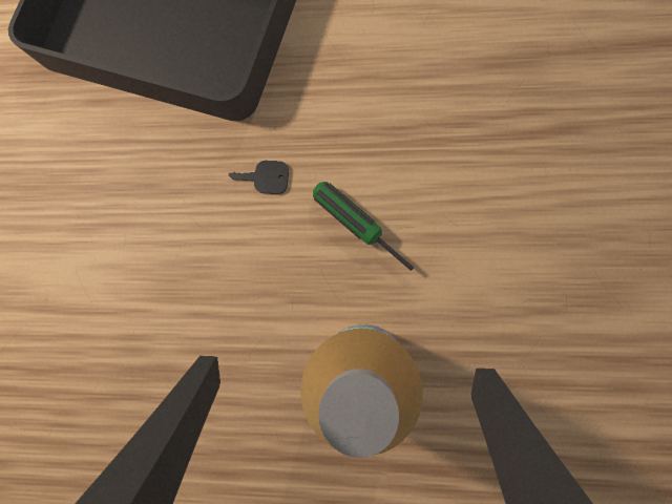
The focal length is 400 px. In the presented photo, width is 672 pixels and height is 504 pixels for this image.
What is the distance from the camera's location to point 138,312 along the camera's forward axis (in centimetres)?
31.9

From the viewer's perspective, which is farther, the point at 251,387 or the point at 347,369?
the point at 251,387

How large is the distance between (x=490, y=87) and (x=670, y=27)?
0.147 meters

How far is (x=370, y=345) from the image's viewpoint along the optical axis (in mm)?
187

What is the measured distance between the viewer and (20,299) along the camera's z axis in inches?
12.96

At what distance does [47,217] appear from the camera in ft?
1.108

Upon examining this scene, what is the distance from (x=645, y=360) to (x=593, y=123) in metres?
0.179

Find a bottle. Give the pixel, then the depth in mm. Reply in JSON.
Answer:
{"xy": [361, 394], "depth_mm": 152}

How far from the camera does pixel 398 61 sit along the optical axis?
0.333 meters

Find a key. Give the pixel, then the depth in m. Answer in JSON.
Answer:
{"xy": [267, 176], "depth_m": 0.324}

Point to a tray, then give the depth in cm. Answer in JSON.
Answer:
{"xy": [161, 47], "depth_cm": 35.0}

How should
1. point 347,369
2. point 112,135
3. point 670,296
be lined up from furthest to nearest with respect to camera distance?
point 112,135 > point 670,296 > point 347,369

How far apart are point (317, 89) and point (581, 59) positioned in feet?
0.691

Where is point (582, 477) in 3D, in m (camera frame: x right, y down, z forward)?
(0.168, 0.154, 0.277)

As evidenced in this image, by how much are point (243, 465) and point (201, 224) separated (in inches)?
7.31

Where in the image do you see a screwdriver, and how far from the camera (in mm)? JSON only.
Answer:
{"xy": [352, 217], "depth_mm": 299}

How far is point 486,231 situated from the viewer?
30.7 centimetres

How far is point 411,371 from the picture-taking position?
0.190m

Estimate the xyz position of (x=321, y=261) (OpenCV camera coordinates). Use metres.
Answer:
(-0.011, 0.008, 0.313)

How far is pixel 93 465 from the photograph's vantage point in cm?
30.5

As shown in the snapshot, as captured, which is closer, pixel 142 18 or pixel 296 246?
pixel 296 246
